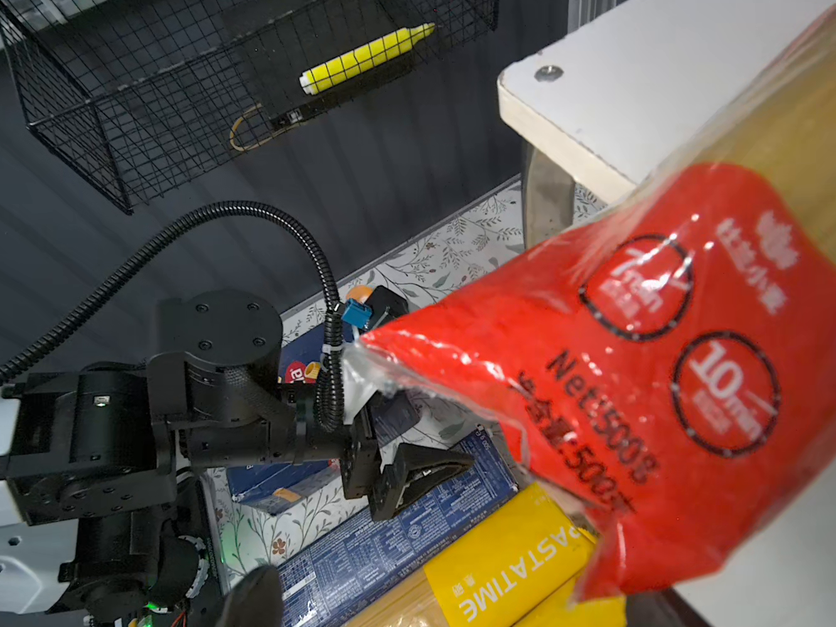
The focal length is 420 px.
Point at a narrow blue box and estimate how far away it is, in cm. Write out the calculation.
Position in the image: (346, 570)
Opposite edges: (358, 512), (405, 577)
Apparent size = sqrt((405 - 358)^2 + (577 - 512)^2) = 80 px
Actual size: about 7.5 cm
Distance from the camera = focal length * actual size / apparent size = 420 * 7.5 / 80 = 39.4 cm
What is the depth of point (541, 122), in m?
0.176
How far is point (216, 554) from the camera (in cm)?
47.4
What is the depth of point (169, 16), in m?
0.387
